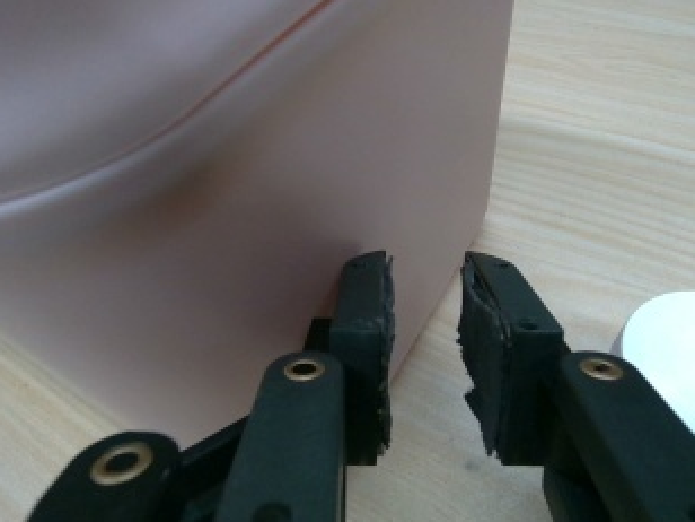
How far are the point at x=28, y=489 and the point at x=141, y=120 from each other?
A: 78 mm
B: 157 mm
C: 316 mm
B
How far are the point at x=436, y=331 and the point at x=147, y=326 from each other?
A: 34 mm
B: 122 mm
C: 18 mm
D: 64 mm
B
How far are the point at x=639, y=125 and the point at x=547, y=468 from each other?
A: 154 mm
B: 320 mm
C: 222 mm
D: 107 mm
C
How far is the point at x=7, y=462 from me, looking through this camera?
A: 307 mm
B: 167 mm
B
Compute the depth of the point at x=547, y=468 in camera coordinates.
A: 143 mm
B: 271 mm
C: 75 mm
C
